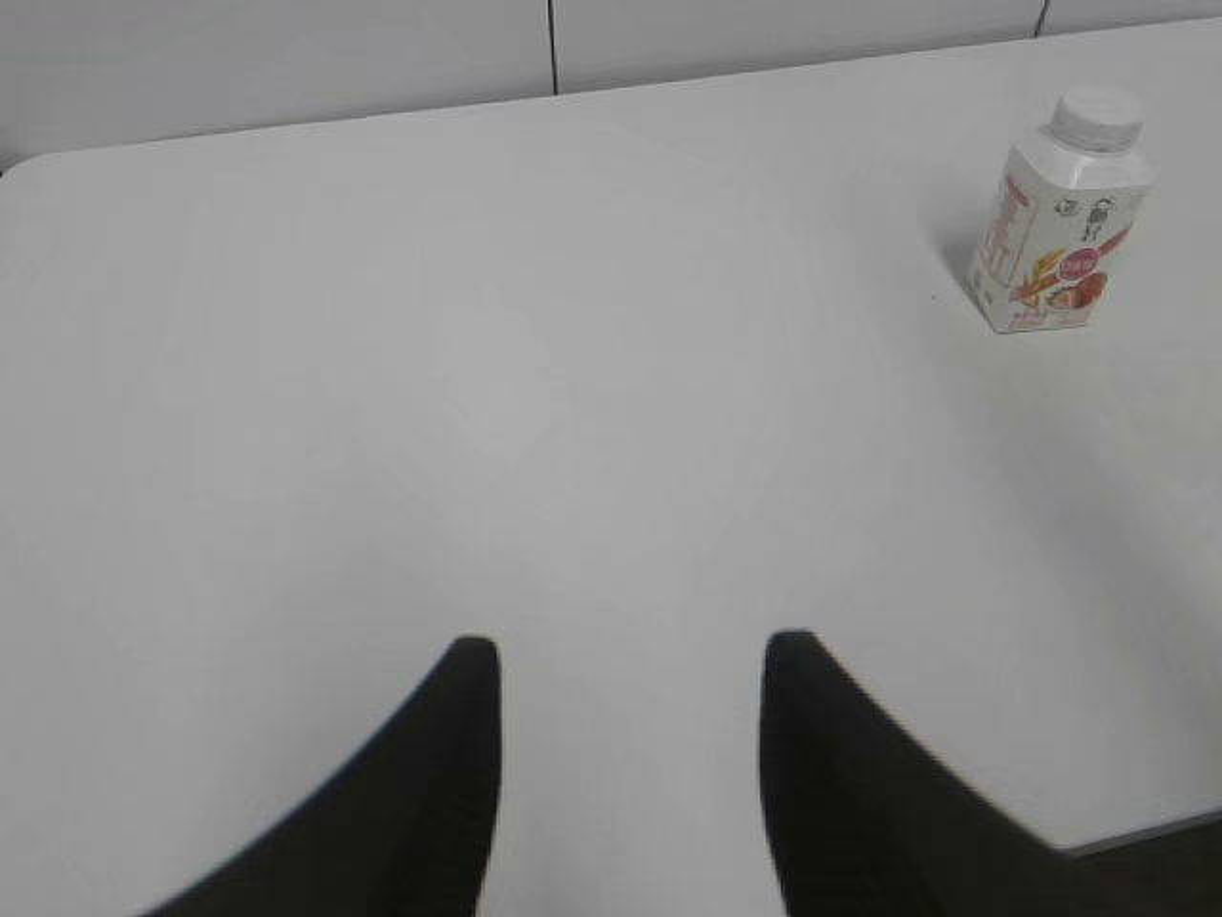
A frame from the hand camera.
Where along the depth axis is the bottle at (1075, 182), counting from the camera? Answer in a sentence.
It's 41.0 cm away.
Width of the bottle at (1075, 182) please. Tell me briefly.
Maybe 5.9 cm.
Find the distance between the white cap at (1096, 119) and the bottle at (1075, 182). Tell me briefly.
~2.7 cm
